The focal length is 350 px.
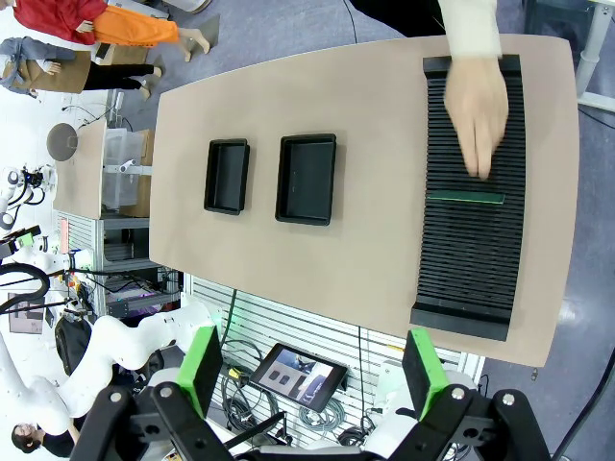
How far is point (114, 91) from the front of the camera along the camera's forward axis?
3006mm

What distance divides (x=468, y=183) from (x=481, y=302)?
20.4 centimetres

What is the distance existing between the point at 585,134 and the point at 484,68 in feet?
3.68

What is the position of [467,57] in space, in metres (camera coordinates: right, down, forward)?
(0.224, -0.256, 0.397)

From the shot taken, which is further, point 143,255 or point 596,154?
point 143,255

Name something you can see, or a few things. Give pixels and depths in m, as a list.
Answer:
- trays (227,176): 0.887 m
- rack (470,192): 0.538 m

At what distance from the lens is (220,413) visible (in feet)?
3.93

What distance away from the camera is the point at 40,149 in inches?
100.16

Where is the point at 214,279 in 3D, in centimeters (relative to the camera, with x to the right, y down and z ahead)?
(-26.0, 11.1, 94.4)

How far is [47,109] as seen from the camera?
8.287ft

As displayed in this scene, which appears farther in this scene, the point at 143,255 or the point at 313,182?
the point at 143,255

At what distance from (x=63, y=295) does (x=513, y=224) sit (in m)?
2.69

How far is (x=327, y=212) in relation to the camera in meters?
0.72

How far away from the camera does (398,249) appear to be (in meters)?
0.64

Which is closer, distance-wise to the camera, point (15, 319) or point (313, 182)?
point (313, 182)

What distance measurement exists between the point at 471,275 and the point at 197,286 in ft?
3.16

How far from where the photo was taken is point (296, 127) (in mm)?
757

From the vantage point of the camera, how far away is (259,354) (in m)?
1.06
